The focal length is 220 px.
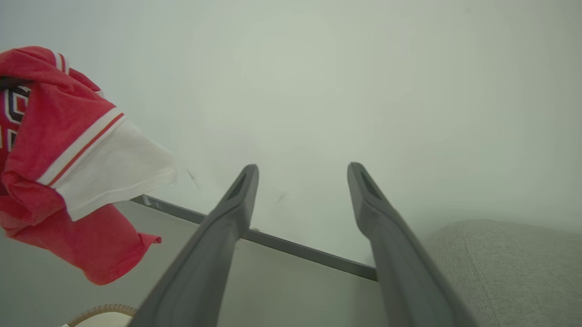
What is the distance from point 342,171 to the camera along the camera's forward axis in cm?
37.7

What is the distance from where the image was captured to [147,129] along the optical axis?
0.449 m

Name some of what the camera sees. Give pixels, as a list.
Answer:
- seat (513, 264)
- clothing (59, 149)
